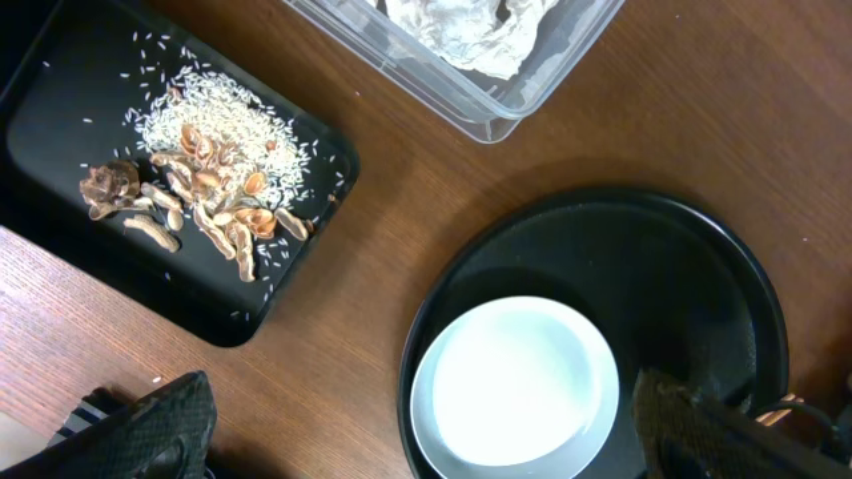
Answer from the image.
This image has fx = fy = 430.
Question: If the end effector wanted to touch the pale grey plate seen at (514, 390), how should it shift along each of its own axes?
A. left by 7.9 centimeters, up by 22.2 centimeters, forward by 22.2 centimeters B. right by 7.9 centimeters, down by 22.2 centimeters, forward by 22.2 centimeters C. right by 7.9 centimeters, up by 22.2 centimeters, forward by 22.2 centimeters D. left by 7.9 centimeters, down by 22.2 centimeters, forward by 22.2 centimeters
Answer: B. right by 7.9 centimeters, down by 22.2 centimeters, forward by 22.2 centimeters

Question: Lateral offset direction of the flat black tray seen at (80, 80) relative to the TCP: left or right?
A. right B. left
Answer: B. left

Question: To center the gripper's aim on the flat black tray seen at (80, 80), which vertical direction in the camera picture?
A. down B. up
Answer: B. up

